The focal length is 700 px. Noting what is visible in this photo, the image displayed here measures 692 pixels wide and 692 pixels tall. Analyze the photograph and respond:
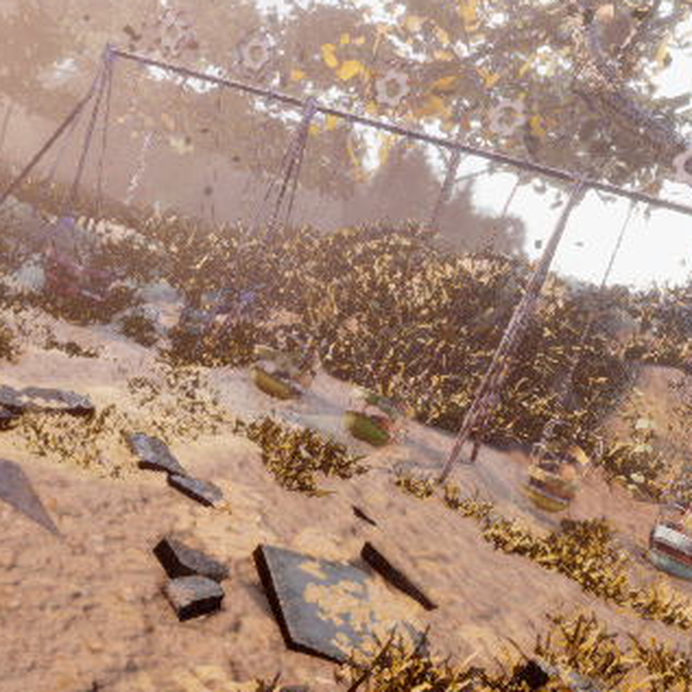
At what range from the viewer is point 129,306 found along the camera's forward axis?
64.0 feet

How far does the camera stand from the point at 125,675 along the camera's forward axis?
4.99 metres

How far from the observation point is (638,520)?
54.0 feet

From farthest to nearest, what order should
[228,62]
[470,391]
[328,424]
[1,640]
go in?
[228,62] > [470,391] > [328,424] > [1,640]

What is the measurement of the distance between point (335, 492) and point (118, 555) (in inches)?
154

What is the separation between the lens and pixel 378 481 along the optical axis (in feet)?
38.8

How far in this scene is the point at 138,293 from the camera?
21586mm

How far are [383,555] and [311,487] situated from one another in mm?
2124

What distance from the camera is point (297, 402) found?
54.2 ft

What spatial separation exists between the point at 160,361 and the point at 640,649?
9.78 metres

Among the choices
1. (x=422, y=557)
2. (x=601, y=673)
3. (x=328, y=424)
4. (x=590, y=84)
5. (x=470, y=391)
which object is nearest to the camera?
(x=601, y=673)

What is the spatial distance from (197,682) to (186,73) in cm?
1515

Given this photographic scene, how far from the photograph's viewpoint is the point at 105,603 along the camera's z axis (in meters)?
5.74

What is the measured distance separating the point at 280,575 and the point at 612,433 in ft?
47.6

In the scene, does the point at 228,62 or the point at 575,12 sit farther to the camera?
the point at 228,62

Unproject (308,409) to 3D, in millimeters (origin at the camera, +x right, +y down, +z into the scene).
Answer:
(-925, 1546, 16344)

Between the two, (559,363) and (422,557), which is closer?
(422,557)

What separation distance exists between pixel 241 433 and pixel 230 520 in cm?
358

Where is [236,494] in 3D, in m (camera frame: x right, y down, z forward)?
(-1.46, 1.98, 8.98)

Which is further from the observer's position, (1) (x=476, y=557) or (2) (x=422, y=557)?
(1) (x=476, y=557)

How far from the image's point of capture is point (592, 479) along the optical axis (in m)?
17.8

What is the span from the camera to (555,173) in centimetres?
1381

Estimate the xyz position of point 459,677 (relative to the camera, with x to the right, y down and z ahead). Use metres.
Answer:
(1.09, 3.26, 6.69)
